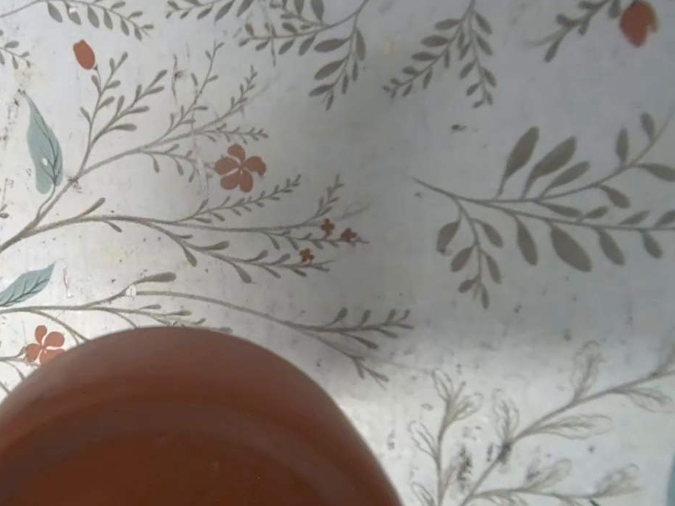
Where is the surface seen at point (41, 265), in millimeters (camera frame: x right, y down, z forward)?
(-103, 4, 151)

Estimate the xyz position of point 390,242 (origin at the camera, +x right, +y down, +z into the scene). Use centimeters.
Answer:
(1.3, -0.3, 16.0)

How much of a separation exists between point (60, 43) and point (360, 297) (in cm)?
12.6

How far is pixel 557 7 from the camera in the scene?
0.161 meters

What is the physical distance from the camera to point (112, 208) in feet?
0.500

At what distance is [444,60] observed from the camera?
159mm

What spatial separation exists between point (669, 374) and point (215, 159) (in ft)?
0.450

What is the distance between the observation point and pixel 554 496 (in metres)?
0.167

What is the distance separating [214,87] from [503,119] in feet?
0.274

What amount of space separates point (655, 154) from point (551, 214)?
2.7 cm

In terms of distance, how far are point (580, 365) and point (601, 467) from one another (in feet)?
0.091

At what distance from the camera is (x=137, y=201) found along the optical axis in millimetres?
153

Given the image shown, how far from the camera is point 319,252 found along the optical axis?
0.520 feet

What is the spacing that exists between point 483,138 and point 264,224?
2.56 inches

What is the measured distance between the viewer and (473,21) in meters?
0.159

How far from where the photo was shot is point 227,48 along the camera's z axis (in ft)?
0.503

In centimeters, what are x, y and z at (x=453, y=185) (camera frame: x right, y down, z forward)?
(3.0, -1.8, 16.1)

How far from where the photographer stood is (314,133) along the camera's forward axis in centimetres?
15.7
